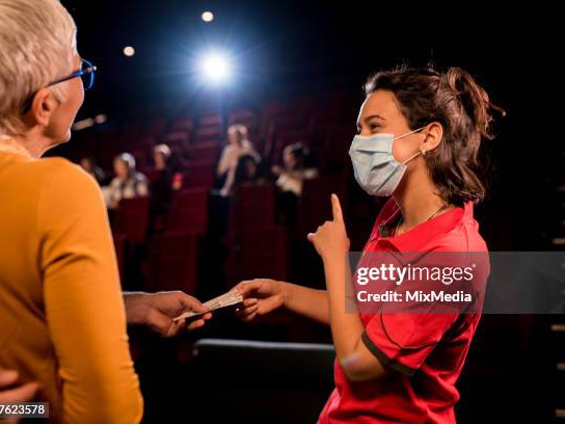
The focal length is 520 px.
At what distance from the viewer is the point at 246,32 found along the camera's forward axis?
7173mm

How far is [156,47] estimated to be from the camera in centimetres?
669

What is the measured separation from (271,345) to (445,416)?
1128 millimetres

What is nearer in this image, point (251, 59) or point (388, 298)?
point (388, 298)

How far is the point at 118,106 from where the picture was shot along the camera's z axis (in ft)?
28.2

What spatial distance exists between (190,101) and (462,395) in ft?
23.6

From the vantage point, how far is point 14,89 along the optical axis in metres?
0.60

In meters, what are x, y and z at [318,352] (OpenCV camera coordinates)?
(0.13, 0.52, 1.93)

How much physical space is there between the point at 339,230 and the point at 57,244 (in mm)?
574

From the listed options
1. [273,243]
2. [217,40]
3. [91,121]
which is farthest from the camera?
[91,121]

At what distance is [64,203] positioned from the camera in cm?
55

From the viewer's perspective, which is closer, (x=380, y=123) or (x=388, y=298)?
(x=388, y=298)

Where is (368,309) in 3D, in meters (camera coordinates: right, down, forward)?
(0.17, 0.19, 1.00)

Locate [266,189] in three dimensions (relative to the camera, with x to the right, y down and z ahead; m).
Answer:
(-0.13, -0.18, 4.17)

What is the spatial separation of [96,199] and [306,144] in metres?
5.18

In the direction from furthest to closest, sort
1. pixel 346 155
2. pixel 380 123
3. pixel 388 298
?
pixel 346 155 → pixel 380 123 → pixel 388 298

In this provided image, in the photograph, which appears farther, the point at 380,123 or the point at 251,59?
the point at 251,59

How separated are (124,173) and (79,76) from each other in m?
4.74

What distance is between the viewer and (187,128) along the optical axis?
24.9 ft

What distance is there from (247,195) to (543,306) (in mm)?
2366

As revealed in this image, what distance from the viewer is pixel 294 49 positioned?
7.82 meters

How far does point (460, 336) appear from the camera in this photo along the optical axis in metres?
0.99

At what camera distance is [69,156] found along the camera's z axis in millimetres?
7747
